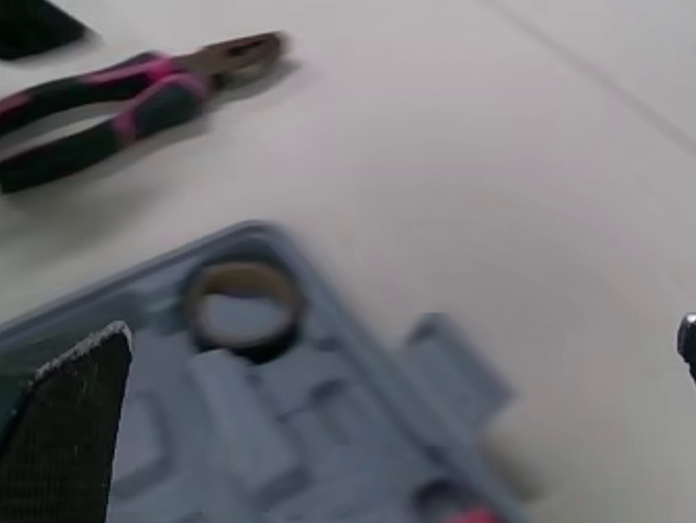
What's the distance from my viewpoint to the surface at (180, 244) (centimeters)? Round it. 33 cm
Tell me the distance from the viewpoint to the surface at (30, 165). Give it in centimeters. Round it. 34 cm
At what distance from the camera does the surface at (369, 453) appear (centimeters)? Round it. 26 cm
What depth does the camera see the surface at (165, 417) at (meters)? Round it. 0.27 m
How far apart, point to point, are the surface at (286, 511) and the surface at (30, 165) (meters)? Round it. 0.19 m
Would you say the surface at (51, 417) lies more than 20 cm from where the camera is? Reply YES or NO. NO
